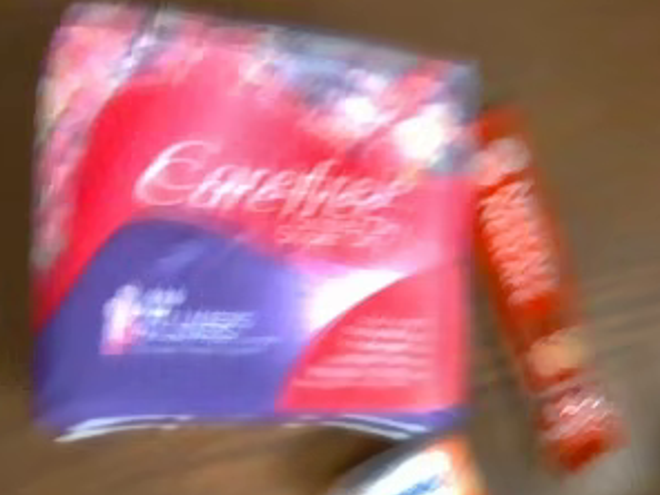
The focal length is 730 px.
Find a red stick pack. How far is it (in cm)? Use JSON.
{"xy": [518, 241], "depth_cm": 30.6}
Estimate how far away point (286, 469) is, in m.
0.279
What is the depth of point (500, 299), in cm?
30.8
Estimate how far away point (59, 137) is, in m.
0.205
